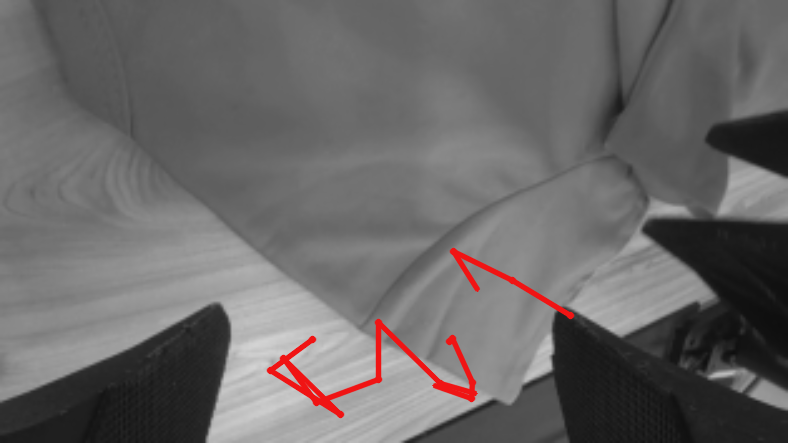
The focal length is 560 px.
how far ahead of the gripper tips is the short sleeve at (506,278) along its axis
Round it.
About 9 cm.
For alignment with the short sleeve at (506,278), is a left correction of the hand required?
No.
